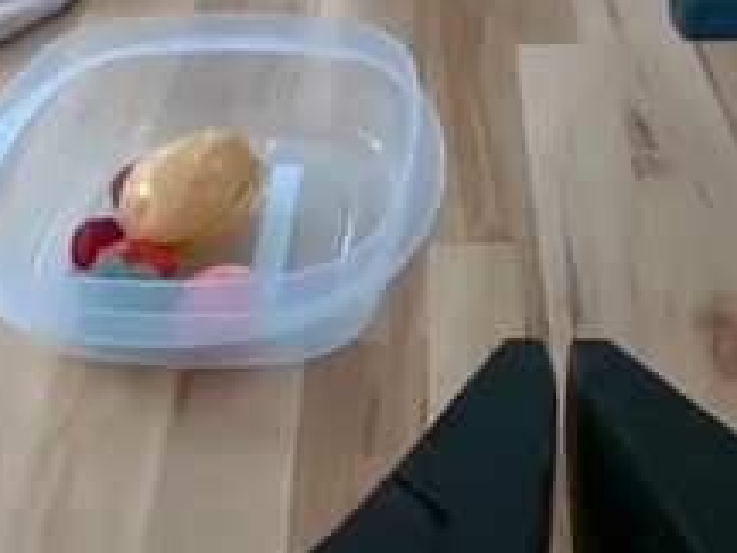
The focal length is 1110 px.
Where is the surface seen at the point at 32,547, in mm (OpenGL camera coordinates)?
(-101, -82, -353)

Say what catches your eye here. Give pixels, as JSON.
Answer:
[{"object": "round clear plastic tupperware", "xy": [196, 196]}]

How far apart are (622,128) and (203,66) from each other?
0.201 metres

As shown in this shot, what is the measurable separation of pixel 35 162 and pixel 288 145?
0.107m

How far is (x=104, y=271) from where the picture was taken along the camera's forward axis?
421mm

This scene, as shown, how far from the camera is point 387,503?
7.2 cm

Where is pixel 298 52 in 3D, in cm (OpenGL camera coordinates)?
(-3.2, 10.6, -52.3)

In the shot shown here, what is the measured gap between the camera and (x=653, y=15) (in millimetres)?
552

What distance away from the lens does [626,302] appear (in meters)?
0.409

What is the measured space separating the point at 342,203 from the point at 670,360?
0.150 m

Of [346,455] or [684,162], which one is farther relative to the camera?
[684,162]

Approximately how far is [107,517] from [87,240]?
0.117 m

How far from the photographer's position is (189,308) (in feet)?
1.276

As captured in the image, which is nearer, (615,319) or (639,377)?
(639,377)

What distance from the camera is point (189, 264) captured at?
0.434m

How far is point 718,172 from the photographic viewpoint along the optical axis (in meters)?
0.461

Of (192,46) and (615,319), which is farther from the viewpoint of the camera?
(192,46)

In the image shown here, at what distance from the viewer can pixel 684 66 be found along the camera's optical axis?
0.520 m
